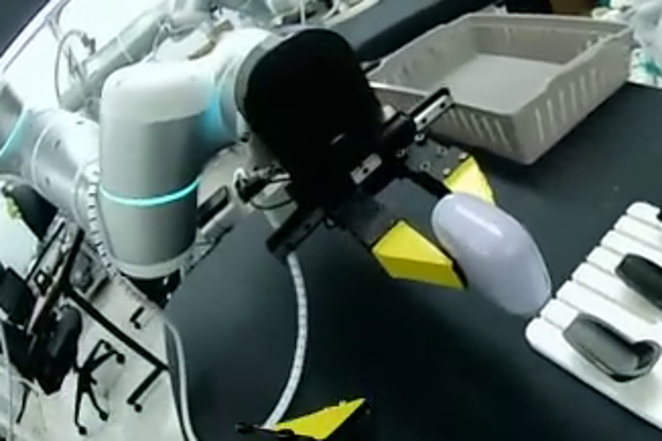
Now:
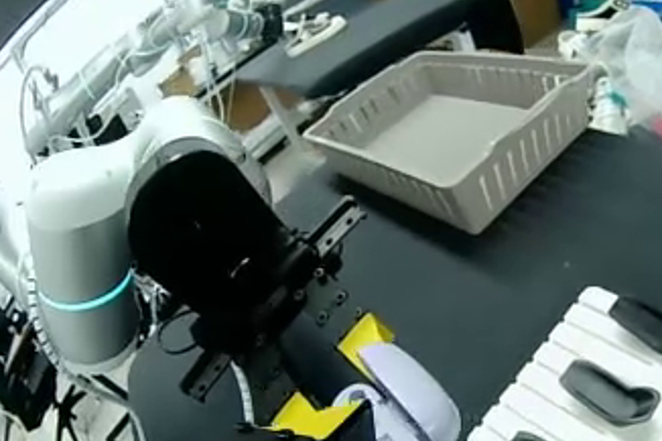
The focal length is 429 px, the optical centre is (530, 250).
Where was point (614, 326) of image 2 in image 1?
[658, 233]
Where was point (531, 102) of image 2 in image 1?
[575, 55]
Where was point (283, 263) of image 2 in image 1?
[384, 131]
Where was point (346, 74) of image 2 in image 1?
[386, 41]
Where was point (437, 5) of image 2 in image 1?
out of view
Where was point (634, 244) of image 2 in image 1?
out of view
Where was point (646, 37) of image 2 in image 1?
out of view
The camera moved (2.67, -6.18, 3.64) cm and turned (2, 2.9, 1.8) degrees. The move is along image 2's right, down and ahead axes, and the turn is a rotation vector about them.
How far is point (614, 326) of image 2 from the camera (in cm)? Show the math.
Same point in image 1: (658, 233)
Lens distortion: small
With the camera's turn undone = (658, 233) rotated by (-2, -2.9, -1.8) degrees = (634, 244)
Shift in y = 244 − 326 = -82 px
Pixels from centre = 244 − 250 = -6 px
Depth = (focal length × move down − pixels from centre × move ahead) ÷ shift = (429 × (-6.18) − (-6) × 3.64) ÷ (-82) = (-2651.22 − (-21.84)) ÷ (-82) = -2629.38 ÷ (-82) = 32.1 cm
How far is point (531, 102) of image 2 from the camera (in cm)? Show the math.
Same point in image 1: (575, 55)
Lens distortion: too large to triangulate
Depth ≈ 56.2 cm
